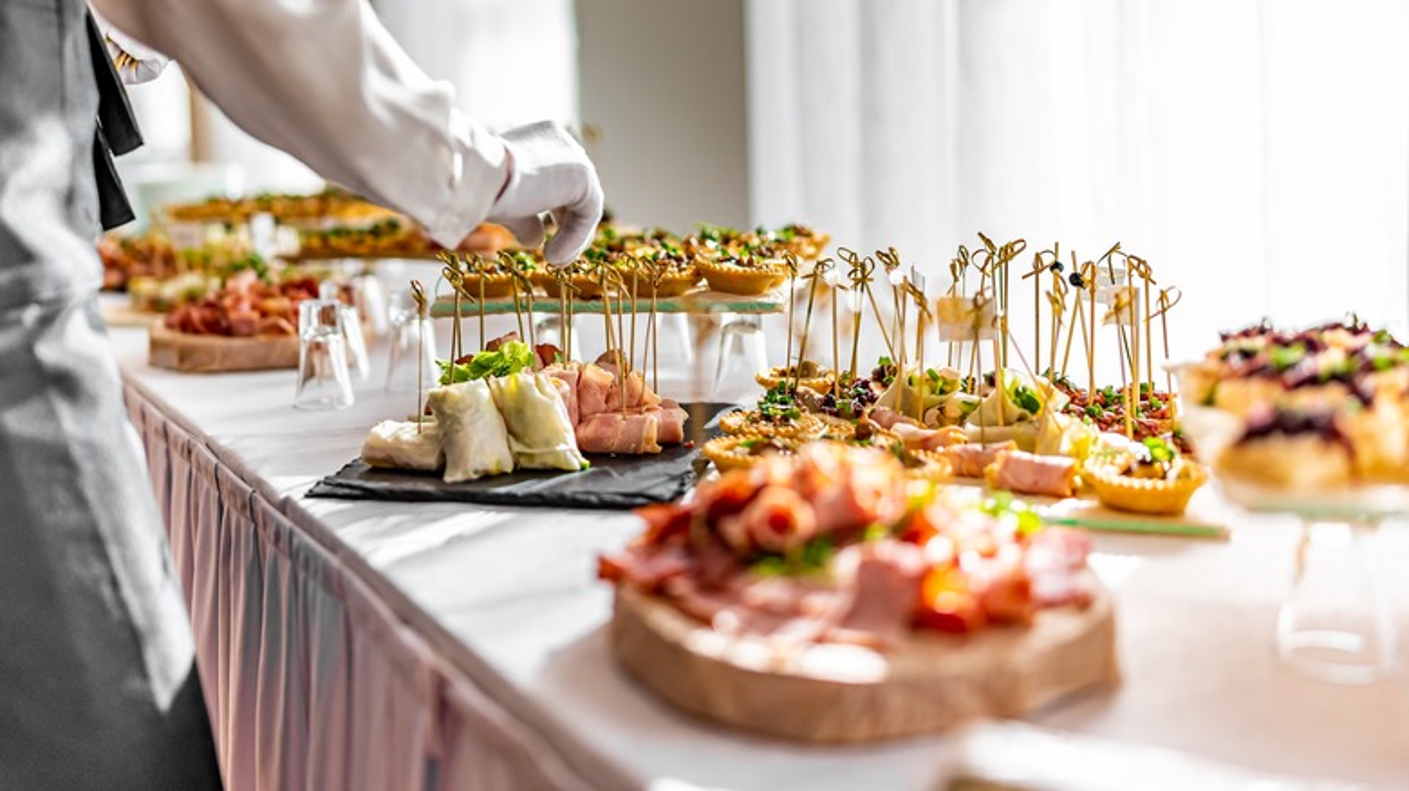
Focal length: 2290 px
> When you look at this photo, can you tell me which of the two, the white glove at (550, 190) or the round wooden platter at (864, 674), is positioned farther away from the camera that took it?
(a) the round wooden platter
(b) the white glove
(b) the white glove
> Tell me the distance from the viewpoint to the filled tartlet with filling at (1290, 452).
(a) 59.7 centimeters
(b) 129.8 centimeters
(b) 129.8 centimeters
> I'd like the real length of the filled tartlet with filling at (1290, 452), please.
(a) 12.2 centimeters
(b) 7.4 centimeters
(b) 7.4 centimeters
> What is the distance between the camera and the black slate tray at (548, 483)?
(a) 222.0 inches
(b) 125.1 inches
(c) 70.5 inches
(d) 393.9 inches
(c) 70.5 inches
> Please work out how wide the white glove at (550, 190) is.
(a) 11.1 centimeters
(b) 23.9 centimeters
(a) 11.1 centimeters
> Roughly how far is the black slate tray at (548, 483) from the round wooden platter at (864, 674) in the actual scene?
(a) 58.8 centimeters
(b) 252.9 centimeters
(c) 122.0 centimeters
(a) 58.8 centimeters
